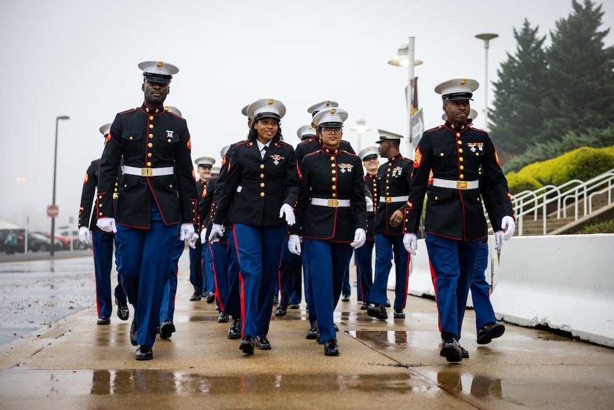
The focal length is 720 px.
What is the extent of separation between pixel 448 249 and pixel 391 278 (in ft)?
26.0

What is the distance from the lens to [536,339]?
687 cm

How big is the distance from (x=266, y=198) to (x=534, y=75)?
183 ft

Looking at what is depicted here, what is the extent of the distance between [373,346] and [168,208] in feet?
7.24

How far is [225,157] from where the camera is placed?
275 inches

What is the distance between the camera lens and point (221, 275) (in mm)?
8734

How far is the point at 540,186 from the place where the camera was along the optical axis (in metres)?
23.7

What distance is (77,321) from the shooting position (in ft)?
29.4

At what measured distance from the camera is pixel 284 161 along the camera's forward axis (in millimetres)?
6586

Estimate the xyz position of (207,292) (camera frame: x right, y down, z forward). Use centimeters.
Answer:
(-177, 157, 1291)

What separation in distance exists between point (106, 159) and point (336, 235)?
7.01 ft

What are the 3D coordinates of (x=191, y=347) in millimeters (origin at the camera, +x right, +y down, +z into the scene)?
(-1051, 1292, 6562)

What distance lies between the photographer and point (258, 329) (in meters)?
6.52

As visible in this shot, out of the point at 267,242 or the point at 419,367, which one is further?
the point at 267,242

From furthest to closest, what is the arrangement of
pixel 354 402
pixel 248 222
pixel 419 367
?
pixel 248 222, pixel 419 367, pixel 354 402

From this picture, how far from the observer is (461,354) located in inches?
231

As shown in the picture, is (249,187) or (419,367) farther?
(249,187)

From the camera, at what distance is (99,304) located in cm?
862

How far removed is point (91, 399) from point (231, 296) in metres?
2.70

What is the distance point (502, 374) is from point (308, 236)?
2198 mm

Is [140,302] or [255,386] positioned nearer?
[255,386]

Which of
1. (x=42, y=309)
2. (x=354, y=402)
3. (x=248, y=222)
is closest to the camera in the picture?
(x=354, y=402)

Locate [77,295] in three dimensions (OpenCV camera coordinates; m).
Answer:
(-4.30, 1.69, 13.48)
